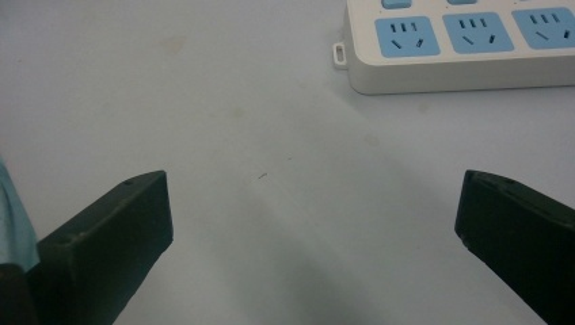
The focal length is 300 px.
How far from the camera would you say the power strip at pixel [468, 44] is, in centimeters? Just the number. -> 17.3
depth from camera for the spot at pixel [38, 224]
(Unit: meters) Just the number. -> 0.171
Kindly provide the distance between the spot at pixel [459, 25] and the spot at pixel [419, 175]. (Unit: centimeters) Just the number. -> 9.8
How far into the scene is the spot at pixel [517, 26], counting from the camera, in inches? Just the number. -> 7.0
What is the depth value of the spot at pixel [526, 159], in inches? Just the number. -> 6.7
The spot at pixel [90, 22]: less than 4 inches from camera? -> No.
